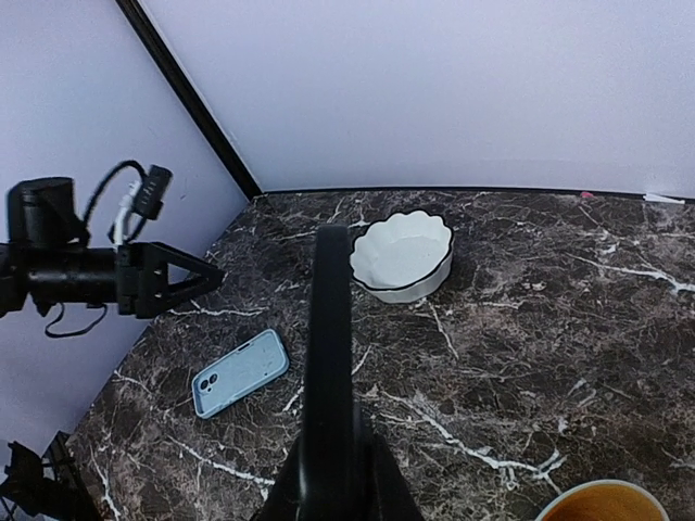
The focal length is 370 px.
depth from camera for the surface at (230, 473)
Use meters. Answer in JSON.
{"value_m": 0.376}
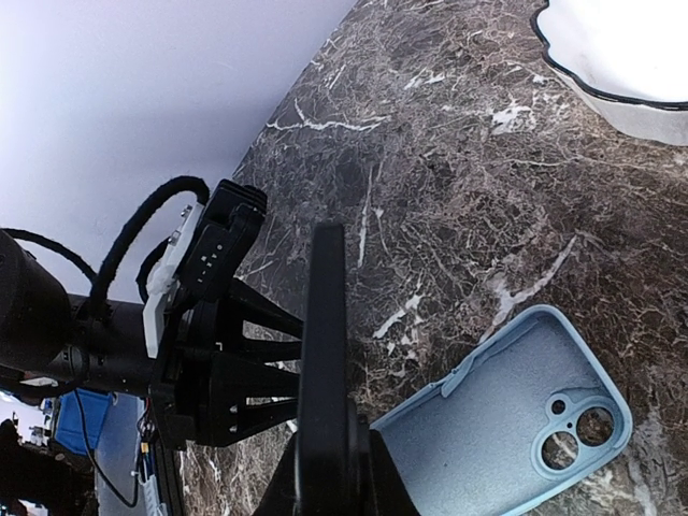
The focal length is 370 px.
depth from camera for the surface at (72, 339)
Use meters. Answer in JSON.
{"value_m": 0.163}
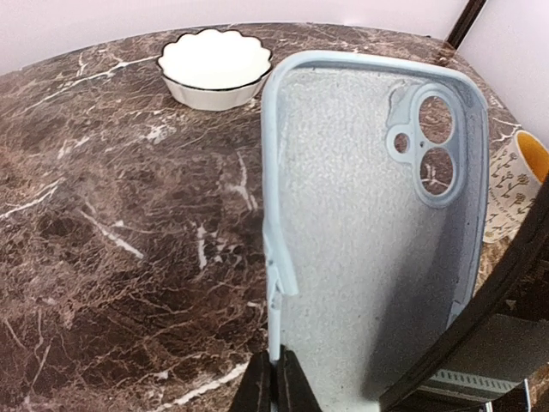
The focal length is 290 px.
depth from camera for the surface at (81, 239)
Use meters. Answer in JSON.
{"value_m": 0.236}
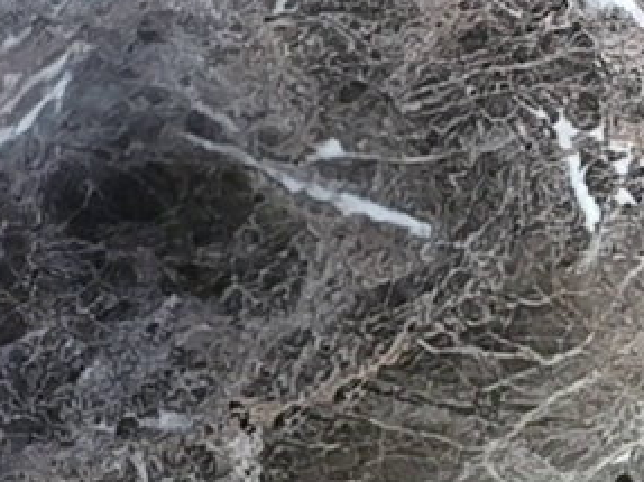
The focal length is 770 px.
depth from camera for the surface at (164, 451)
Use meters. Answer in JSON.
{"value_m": 0.229}
